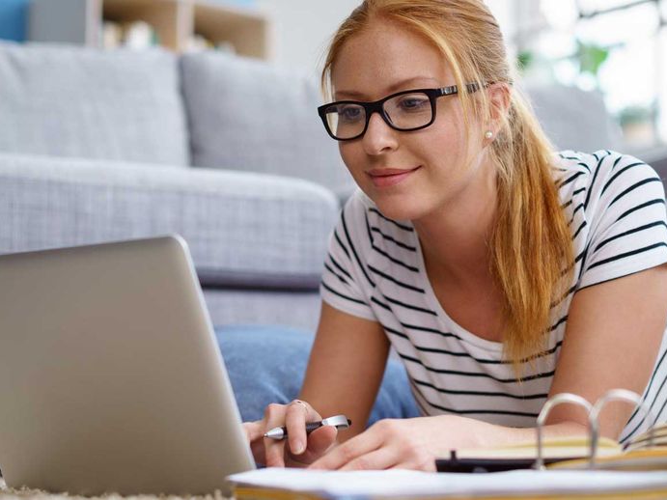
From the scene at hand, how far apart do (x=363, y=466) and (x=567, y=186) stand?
0.51m

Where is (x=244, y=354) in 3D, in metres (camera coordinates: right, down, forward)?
(-0.13, 0.15, 1.50)

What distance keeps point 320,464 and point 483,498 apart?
1.00 ft

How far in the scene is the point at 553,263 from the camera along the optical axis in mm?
1162

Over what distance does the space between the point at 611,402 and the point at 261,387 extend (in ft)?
1.83

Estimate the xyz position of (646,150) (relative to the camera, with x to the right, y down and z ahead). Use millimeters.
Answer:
(1148, -367, 3840)

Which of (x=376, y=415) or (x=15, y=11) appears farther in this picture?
(x=15, y=11)

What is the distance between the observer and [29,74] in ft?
8.33

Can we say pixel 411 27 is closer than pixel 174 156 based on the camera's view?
Yes

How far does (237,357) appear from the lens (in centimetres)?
150

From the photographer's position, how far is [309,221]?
2063mm

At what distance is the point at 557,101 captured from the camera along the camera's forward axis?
3113 mm

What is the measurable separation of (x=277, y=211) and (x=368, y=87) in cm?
97

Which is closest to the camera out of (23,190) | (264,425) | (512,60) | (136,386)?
(136,386)

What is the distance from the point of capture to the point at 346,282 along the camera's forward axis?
1336 millimetres

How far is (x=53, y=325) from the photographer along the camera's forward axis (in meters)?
0.86

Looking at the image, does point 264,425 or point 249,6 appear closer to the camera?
point 264,425

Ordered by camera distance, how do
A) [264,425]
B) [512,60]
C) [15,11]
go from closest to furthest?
[264,425], [512,60], [15,11]

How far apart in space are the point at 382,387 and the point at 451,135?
1.86ft

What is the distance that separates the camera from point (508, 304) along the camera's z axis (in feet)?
3.88

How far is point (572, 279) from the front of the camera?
1.16 metres

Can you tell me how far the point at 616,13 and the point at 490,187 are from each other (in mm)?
3616

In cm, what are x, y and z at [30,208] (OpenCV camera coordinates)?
(-52, -7, 181)
